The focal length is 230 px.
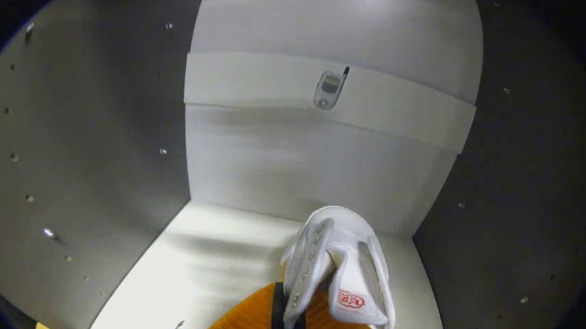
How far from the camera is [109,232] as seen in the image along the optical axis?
14.2 cm

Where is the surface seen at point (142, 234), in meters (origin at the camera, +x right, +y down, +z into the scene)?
(-0.164, 0.082, 0.195)

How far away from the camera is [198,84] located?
0.236m

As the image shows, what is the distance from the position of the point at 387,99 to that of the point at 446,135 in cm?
8.8

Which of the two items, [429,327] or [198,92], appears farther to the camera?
[198,92]

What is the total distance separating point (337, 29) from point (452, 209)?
264 millimetres

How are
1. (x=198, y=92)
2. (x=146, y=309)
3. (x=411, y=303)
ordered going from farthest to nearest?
(x=198, y=92), (x=411, y=303), (x=146, y=309)

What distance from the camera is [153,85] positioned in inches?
7.09

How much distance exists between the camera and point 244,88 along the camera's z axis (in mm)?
235

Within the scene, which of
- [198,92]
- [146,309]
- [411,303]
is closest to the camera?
[146,309]

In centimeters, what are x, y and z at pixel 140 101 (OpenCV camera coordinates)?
(-14.0, -7.2, 16.8)

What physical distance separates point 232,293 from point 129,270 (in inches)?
4.50

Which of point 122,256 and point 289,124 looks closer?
point 122,256

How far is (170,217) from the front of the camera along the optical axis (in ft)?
0.842

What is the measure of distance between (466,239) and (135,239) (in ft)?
1.143

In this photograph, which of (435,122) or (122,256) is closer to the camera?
(122,256)

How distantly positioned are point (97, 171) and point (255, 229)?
202 mm

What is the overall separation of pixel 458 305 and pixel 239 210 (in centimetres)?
31.2

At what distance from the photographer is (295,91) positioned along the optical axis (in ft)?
0.756

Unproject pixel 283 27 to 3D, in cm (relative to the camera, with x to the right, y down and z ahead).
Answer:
(-1.0, -16.9, 19.9)

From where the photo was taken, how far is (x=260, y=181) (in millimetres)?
283

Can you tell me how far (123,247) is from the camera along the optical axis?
16.0cm

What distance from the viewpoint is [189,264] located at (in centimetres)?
19.9
